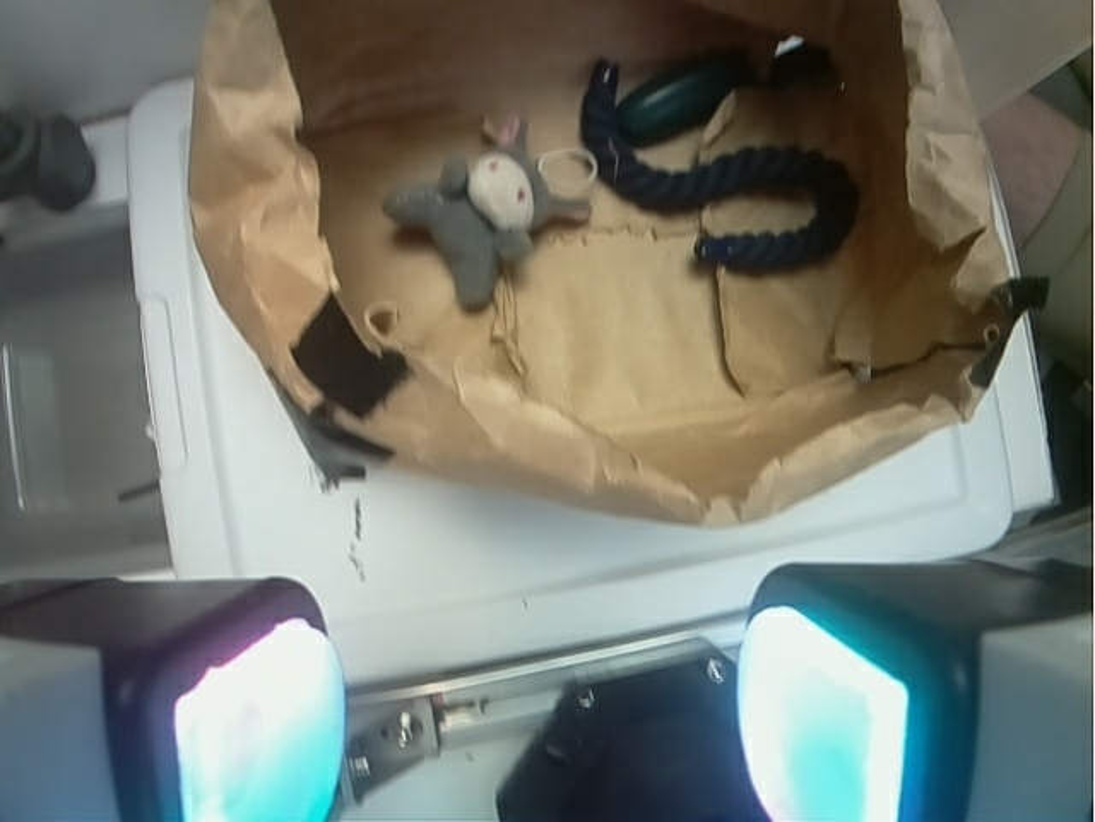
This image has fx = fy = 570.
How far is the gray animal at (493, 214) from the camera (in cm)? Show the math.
Real size ≈ 4.9 cm
Endpoints: (449, 160), (526, 254)
Apparent size = sqrt((526 - 449)^2 + (254 - 160)^2) = 122 px
Distance from the camera = focal length * real size / apparent size = 570 * 4.9 / 122 = 22.9 cm
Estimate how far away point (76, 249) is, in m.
0.273
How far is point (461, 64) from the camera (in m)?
0.254
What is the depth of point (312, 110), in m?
0.241
